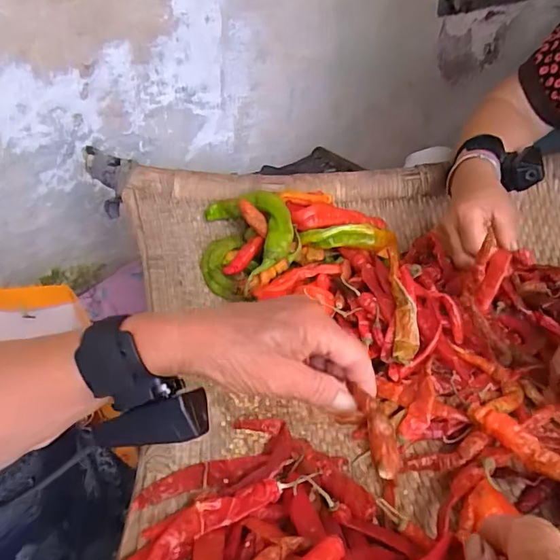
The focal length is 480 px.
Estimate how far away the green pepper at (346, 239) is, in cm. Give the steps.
Endpoints: (299, 235), (394, 238)
Physical size ≈ 10.8 cm
Size in the image = √((394 − 299)² + (238 − 235)²) = 95 px
Distance = focal length × physical size ÷ size in the image = 480 × 10.8 ÷ 95 = 54.6 cm
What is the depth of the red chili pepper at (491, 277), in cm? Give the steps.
Endpoints: (505, 249), (480, 310)
Physical size ≈ 6.1 cm
Size in the image = √((505 − 480)² + (310 − 249)²) = 66 px
Distance = focal length × physical size ÷ size in the image = 480 × 6.1 ÷ 66 = 44.4 cm
